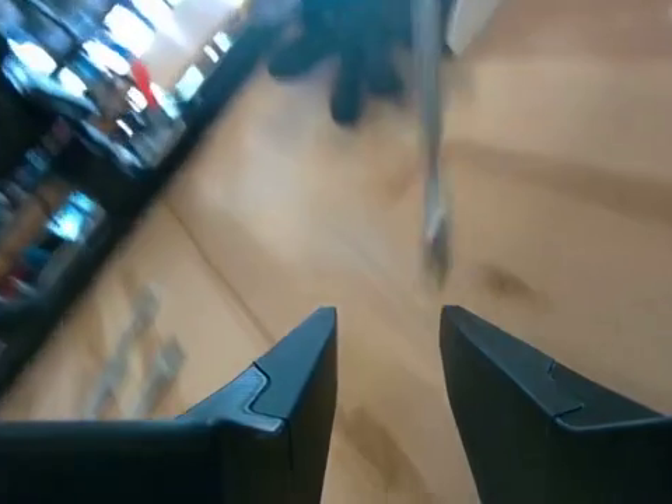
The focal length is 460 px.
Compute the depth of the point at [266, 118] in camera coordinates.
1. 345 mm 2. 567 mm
1
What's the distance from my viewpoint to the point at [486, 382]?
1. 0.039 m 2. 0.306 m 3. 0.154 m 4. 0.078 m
4
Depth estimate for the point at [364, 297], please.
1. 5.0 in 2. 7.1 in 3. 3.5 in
2
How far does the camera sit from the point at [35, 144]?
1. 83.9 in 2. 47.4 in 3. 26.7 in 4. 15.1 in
4
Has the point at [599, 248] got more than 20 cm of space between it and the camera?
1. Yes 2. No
2
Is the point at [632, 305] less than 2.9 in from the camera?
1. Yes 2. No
2
